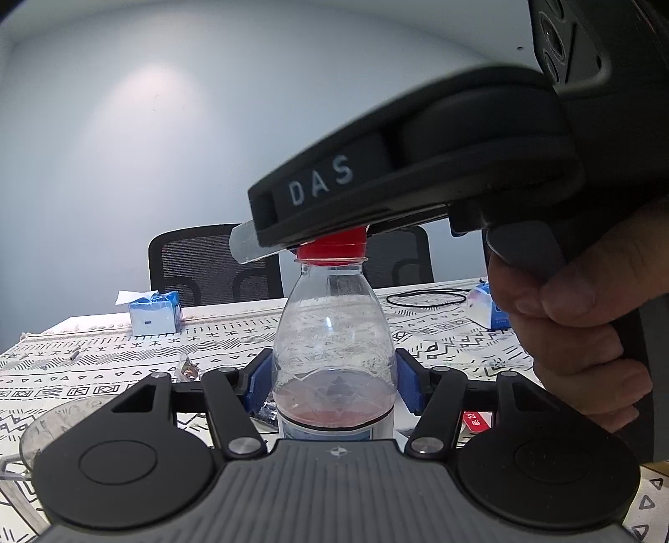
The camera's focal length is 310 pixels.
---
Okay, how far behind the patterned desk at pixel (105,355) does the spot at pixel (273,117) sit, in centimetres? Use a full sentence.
The depth gap between the patterned desk at pixel (105,355) and the farther spot at pixel (273,117) is 105.9 cm.
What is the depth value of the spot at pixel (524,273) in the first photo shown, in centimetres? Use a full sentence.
The camera sees the spot at pixel (524,273) in the first photo shown at a depth of 9.4 cm.
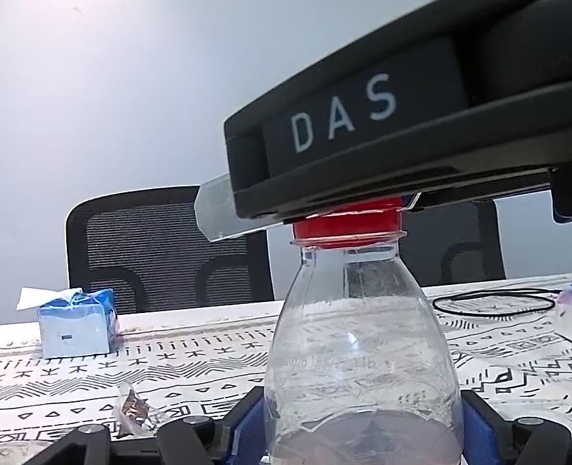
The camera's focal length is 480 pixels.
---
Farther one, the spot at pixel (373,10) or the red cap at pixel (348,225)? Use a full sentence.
Between the spot at pixel (373,10) and the red cap at pixel (348,225), the more distant from the lens is the spot at pixel (373,10).
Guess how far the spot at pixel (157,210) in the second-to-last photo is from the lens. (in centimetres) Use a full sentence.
The z-distance from the camera to the spot at pixel (157,210) in the second-to-last photo is 133.1 cm.
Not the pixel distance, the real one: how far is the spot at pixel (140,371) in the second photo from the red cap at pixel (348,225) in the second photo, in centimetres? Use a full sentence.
The vector from the spot at pixel (140,371) in the second photo to the red cap at pixel (348,225) in the second photo has a length of 44.7 cm.
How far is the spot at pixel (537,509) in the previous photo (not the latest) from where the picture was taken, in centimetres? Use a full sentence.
The z-distance from the camera to the spot at pixel (537,509) in the previous photo (not the latest) is 3.7 cm.
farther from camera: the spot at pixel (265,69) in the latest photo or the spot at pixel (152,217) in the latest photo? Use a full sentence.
Between the spot at pixel (152,217) in the latest photo and the spot at pixel (265,69) in the latest photo, the one that lies farther from the camera is the spot at pixel (265,69) in the latest photo.
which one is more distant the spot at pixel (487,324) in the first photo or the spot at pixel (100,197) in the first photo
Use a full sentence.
Of the spot at pixel (487,324) in the first photo and the spot at pixel (100,197) in the first photo, the camera is farther from the spot at pixel (100,197) in the first photo.
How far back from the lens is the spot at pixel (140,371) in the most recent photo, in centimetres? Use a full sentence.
The depth of the spot at pixel (140,371) in the most recent photo is 50.5 cm.
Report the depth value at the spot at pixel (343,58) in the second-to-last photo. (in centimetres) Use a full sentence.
The range from the camera to the spot at pixel (343,58) in the second-to-last photo is 153.4 cm.
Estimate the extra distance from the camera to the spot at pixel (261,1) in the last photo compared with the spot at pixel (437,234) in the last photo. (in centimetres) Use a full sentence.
Taking the spot at pixel (437,234) in the last photo as the reference, the spot at pixel (261,1) in the last photo is farther away by 34.7 cm.
